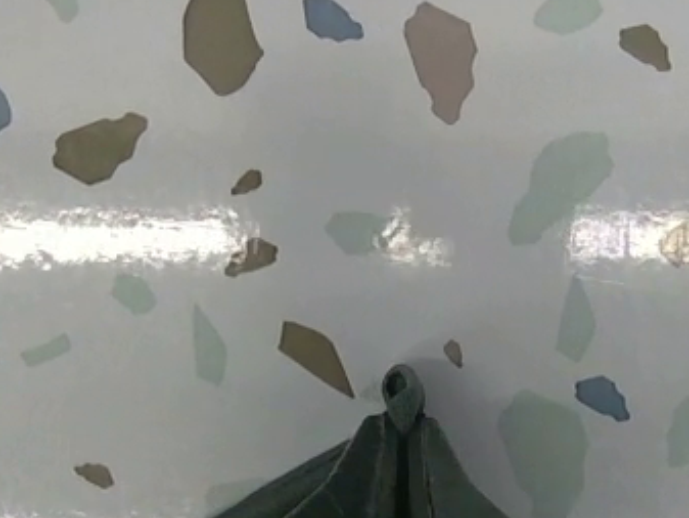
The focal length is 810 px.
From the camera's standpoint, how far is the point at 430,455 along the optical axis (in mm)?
118

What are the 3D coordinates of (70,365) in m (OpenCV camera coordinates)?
(-0.054, 0.021, 0.161)

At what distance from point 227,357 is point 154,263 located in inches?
0.89

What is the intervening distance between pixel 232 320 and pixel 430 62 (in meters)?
0.06

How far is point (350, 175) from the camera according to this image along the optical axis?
0.15 m

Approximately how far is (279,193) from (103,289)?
3.9cm

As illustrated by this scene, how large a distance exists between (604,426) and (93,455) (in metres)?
0.10

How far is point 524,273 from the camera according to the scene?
14.6 centimetres

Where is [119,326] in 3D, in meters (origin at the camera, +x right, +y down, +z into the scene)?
(-0.043, 0.013, 0.159)

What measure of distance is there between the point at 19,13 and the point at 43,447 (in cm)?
8.3

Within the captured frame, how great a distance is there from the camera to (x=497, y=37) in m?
0.14

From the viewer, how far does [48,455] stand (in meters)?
0.16

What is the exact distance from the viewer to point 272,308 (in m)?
0.15

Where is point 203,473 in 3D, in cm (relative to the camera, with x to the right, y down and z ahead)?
(-2.8, 4.2, 15.8)

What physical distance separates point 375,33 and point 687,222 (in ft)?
0.21

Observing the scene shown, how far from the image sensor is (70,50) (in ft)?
0.52

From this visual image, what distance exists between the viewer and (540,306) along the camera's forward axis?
0.15 meters

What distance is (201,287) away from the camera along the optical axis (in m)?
0.16
